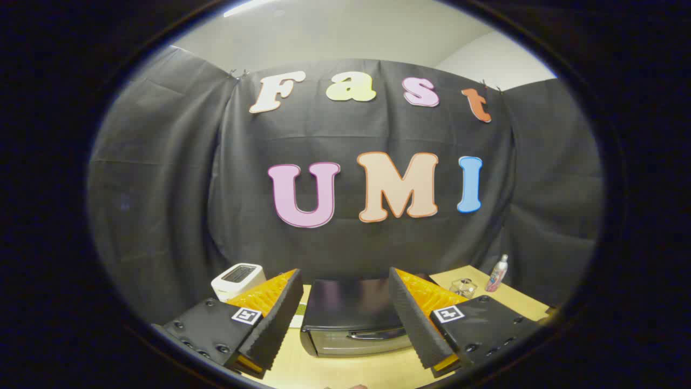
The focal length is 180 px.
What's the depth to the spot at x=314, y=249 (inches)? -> 27.7 in
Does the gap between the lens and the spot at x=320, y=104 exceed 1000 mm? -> nope
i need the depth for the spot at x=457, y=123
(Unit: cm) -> 68.5 cm
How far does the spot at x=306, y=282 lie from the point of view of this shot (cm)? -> 71.8 cm
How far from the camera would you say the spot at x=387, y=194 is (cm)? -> 69.1 cm
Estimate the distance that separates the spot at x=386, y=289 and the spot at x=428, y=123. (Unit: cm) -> 77.7 cm
